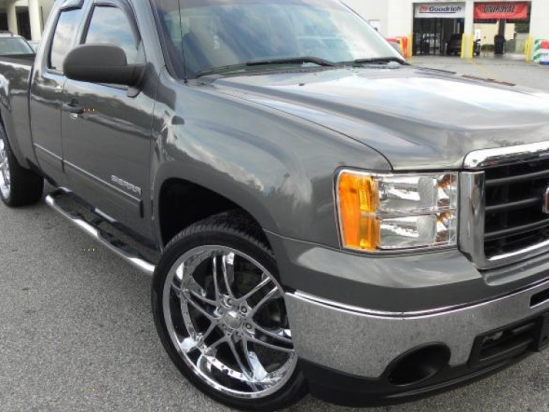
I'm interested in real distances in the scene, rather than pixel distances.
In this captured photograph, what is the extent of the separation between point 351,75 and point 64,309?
2.25 meters

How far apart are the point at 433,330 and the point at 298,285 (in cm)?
49

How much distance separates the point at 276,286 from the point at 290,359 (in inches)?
11.9

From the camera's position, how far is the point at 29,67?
4628mm

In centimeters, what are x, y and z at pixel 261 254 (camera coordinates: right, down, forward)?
(-5, 19, 232)

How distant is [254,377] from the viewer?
2639 mm

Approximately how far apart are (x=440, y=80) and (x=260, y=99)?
1.07 m

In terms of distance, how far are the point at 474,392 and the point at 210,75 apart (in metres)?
1.99

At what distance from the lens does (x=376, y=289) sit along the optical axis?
6.50 ft

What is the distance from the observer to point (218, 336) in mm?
2809

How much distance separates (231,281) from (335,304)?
0.71 m

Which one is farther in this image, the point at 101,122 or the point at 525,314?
the point at 101,122

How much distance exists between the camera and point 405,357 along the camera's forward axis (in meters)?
2.06

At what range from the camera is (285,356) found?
262 cm

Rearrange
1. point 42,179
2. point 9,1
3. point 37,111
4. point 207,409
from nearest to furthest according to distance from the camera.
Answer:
point 207,409 → point 37,111 → point 42,179 → point 9,1

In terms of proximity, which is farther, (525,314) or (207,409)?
(207,409)

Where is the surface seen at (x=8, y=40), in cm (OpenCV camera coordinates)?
(-634, -395, 1413)

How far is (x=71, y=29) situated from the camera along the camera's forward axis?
13.4 ft

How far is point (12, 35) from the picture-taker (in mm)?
14523

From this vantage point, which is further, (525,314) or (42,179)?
(42,179)

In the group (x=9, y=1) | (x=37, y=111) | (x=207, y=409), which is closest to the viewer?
(x=207, y=409)

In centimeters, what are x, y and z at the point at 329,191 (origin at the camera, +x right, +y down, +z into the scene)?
(19, -5, 206)

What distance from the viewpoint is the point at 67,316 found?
361cm
